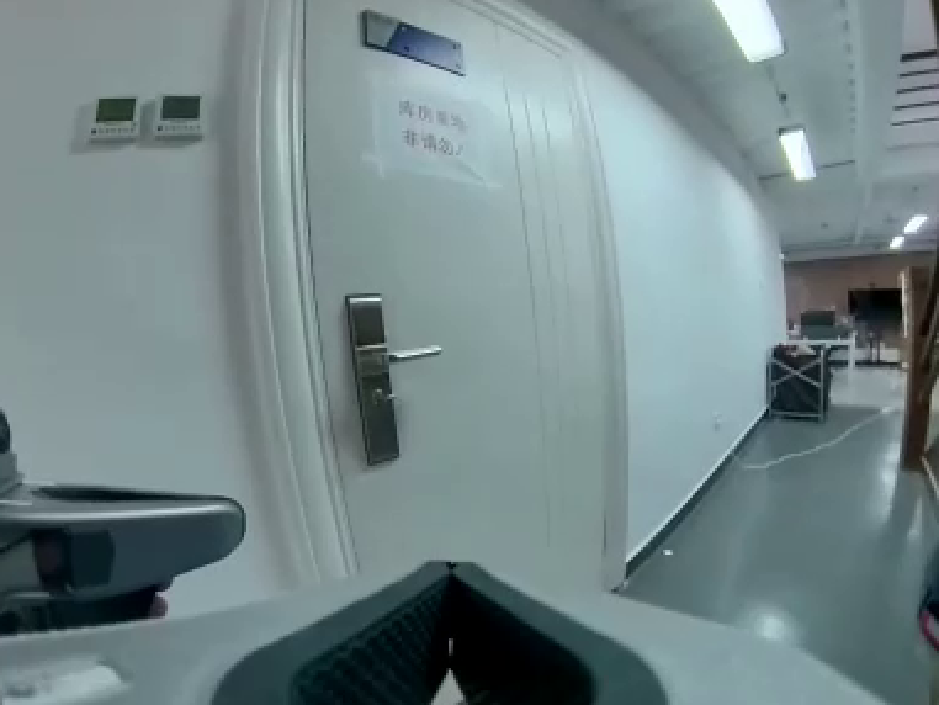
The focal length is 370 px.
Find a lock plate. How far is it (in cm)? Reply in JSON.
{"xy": [375, 380], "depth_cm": 69.2}
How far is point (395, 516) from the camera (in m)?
0.73
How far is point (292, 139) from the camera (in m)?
0.57
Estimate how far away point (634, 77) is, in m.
1.32
